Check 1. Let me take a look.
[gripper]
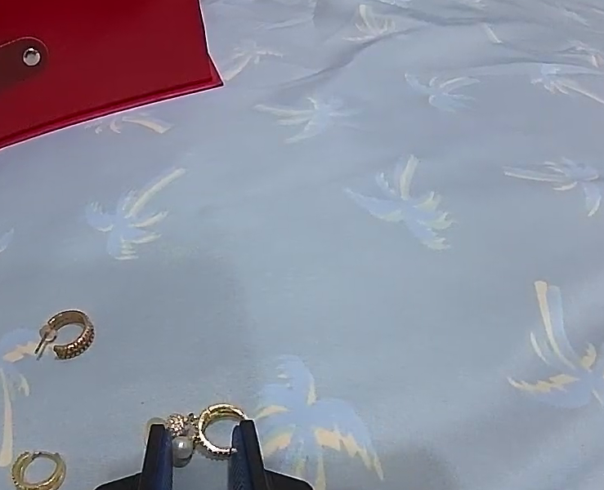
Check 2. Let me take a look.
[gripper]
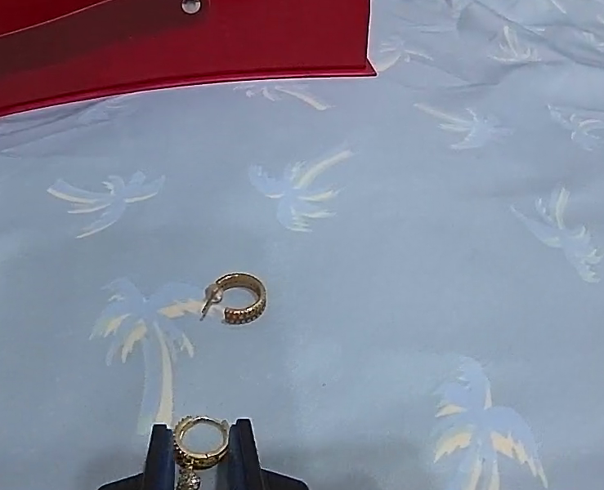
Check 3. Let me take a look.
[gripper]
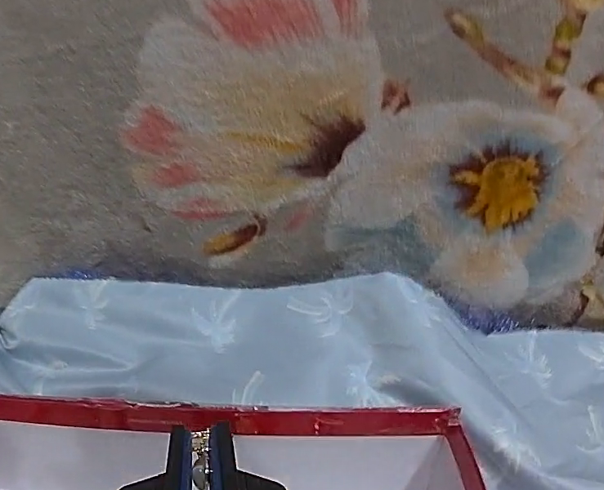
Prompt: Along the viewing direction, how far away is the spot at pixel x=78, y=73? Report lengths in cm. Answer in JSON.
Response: {"answer_cm": 30.4}

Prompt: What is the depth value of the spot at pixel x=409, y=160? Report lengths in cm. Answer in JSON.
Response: {"answer_cm": 33.1}

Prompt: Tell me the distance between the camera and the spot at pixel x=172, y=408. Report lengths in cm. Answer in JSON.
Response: {"answer_cm": 24.6}

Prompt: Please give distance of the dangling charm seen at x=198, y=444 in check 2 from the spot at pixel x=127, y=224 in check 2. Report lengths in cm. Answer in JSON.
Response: {"answer_cm": 9.5}

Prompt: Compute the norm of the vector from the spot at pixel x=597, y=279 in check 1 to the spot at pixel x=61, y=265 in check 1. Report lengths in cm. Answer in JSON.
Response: {"answer_cm": 20.0}

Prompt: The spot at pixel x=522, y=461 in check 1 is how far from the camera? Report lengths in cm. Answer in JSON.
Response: {"answer_cm": 11.7}

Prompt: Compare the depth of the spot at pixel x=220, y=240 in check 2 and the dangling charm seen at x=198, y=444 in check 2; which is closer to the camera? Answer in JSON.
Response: {"answer": "dangling charm seen at x=198, y=444 in check 2"}

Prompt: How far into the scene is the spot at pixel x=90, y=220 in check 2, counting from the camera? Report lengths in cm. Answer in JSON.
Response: {"answer_cm": 18.6}

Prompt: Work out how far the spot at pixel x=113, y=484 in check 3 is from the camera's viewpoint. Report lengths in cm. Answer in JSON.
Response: {"answer_cm": 27.0}

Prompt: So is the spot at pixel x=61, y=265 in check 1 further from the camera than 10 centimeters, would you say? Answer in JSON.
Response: {"answer": true}

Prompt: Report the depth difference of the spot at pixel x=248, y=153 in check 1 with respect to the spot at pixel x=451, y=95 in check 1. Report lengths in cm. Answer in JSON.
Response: {"answer_cm": -3.6}

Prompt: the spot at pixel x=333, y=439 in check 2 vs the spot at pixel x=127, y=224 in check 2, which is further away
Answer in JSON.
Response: {"answer": "spot at pixel x=127, y=224 in check 2"}

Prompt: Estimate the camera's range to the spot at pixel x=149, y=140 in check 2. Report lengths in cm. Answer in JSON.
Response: {"answer_cm": 22.8}

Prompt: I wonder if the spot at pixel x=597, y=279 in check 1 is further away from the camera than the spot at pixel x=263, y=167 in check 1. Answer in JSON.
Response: {"answer": false}

